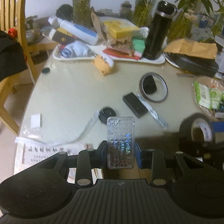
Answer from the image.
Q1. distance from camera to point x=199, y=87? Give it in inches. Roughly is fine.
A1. That's 14 in.

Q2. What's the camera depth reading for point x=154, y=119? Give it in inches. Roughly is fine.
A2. About 12 in.

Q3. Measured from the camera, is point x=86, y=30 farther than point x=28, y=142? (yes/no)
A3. Yes.

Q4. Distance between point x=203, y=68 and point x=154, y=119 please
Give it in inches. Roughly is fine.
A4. Best guess: 12 in.

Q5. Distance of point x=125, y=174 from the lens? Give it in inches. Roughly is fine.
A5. Roughly 9 in.

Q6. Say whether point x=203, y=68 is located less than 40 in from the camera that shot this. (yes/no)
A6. Yes.

